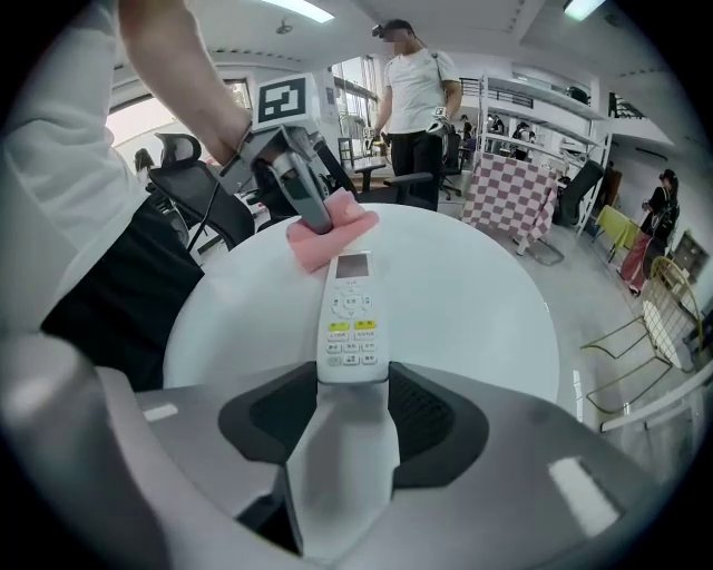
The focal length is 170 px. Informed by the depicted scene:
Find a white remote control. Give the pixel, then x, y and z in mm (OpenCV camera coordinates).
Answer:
[351,322], at (-3, 31, 123)

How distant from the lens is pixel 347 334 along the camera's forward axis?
119 mm

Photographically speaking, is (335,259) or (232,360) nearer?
(232,360)

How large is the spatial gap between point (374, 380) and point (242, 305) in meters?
0.180

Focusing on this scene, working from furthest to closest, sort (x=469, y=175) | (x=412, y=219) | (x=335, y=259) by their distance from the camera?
(x=469, y=175)
(x=412, y=219)
(x=335, y=259)

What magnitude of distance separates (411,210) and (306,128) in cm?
23.8

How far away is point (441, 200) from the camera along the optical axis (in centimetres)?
218.3

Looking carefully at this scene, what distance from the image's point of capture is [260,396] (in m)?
0.058

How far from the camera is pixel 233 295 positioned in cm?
20.4

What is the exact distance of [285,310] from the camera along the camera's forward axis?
175 mm

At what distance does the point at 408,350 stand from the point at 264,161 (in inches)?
9.87

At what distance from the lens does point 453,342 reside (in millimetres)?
128

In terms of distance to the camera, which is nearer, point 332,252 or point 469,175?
point 332,252

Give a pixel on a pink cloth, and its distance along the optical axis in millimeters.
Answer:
[331,237], 203 millimeters

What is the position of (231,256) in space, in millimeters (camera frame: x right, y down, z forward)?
(-247, -47, 287)

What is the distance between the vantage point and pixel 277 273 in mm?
226

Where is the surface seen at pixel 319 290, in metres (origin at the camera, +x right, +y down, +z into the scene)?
(-0.042, 0.011, 0.189)

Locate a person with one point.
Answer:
(418, 101)

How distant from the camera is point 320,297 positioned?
0.180 m

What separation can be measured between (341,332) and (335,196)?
17.7 centimetres

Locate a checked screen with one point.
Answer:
[524,190]
